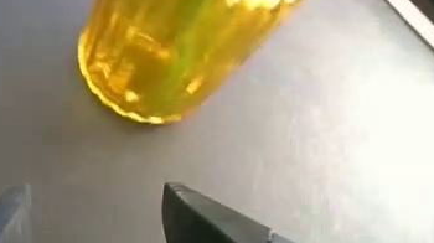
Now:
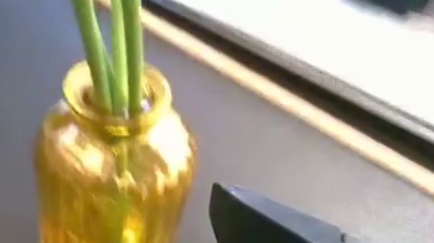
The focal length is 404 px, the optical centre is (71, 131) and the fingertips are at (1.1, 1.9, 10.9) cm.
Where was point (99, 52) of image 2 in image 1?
out of view
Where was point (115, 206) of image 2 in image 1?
[192, 2]
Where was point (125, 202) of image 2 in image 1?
[206, 2]
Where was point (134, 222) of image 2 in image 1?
[205, 31]
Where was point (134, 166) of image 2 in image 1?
out of view
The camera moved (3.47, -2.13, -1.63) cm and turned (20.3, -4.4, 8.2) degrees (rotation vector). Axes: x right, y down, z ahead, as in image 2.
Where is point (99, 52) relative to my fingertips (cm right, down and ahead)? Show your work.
Match in image 1: out of view, so can't triangulate
Estimated depth ≈ 11.6 cm
Right of the camera = (x - centre x) × depth / focal length = (99 - 71) × 11.6 / 404 = 0.8 cm
Down from the camera = (y - centre y) × depth / focal length = (52 - 131) × 11.6 / 404 = -2.3 cm
From the fingertips = (right, down, depth) - fingertips = (0.8, -2.3, 11.6) - (1.1, 1.9, 10.9) = (-0.3, -4.2, 0.7) cm
Is that point where the fingertips would close? no
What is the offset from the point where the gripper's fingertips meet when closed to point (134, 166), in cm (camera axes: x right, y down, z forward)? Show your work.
Match in image 1: out of view, so can't triangulate
Estimated depth ≈ 12.9 cm
Right of the camera = (x - centre x) × depth / focal length = (134 - 71) × 12.9 / 404 = 2.0 cm
Down from the camera = (y - centre y) × depth / focal length = (166 - 131) × 12.9 / 404 = 1.1 cm
From the fingertips = (right, down, depth) - fingertips = (2.0, 1.1, 12.9) - (1.1, 1.9, 10.9) = (0.9, -0.8, 2.0) cm
Is that point where the fingertips would close? no
